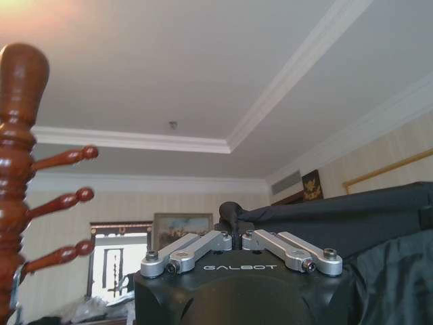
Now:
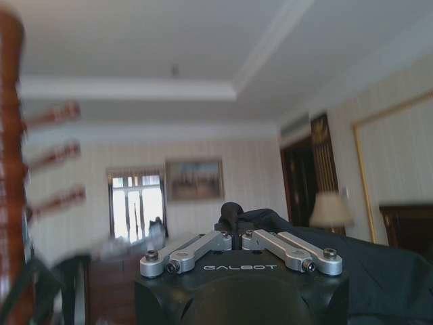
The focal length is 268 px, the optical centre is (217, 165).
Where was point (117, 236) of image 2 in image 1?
[94, 296]
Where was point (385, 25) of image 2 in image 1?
[371, 93]
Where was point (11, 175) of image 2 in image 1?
[10, 221]
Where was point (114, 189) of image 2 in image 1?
[97, 244]
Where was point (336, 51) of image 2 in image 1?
[327, 113]
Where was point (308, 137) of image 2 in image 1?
[300, 192]
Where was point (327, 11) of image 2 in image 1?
[320, 77]
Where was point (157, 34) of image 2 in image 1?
[159, 90]
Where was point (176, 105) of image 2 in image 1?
[170, 158]
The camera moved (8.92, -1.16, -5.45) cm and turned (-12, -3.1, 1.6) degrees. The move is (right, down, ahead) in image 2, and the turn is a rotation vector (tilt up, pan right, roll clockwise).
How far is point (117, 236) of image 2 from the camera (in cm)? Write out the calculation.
Match in image 1: (94, 296)
Lens distortion: small
Without the rotation = (94, 296) rotated by (12, 3.1, -1.6) degrees = (122, 233)
Disparity in x = 122 - 117 = 5 px, too small to triangulate
Depth: about 329.6 cm
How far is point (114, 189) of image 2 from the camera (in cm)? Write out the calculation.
Match in image 1: (97, 244)
Lens distortion: small
Without the rotation = (97, 244) rotated by (12, 3.1, -1.6) degrees = (120, 188)
Disparity in x = 120 - 114 = 6 px, too small to triangulate
Depth: about 344.4 cm
